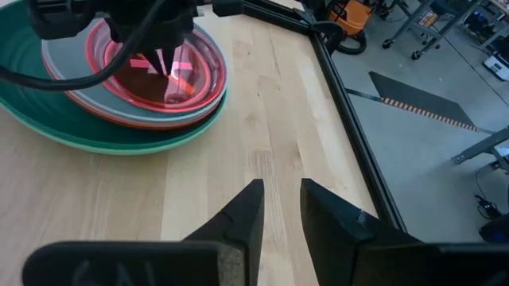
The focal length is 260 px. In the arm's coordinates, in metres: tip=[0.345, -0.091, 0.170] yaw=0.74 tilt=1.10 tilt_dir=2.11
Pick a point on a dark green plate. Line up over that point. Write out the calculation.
Dark green plate: at (46, 111)
Going straight down, the gripper lands at: (196, 280)
Error right in the picture ≈ -0.167 m
Error up in the picture ≈ 0.121 m
Picture right, in the arm's axes = (cos(yaw), sin(yaw)) = (cos(0.74), sin(0.74)) = (0.738, 0.674)
Picture up, in the arm's axes = (-sin(yaw), cos(yaw)) = (-0.674, 0.738)
Move = error right × picture right + error up × picture up = -0.167 × (0.738, 0.674) + 0.121 × (-0.674, 0.738) = (-0.205, -0.023) m
Goal = tip + move = (0.345, -0.091) + (-0.205, -0.023) = (0.140, -0.114) m
Distance to move = √((-0.205)² + (-0.023)²) = 0.206 m
Lined up before moving (within 0.02 m)? 0.206 ≥ 0.02, so no
